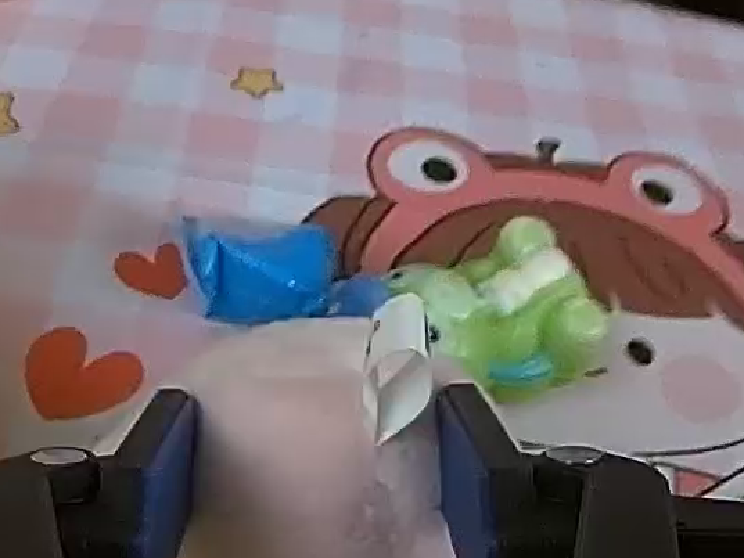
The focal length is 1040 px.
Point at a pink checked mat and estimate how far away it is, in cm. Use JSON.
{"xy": [597, 93], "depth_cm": 43.2}
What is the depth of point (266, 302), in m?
0.29
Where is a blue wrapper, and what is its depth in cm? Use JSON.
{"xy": [251, 273], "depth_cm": 29.2}
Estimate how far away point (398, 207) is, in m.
0.36
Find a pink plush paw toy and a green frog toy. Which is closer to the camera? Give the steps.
Pink plush paw toy: pixel (306, 453), depth ≈ 12.2 cm
Green frog toy: pixel (514, 315), depth ≈ 27.3 cm
Comparison: 12.2 < 27.3
Closer: pink plush paw toy
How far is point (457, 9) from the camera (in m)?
0.47
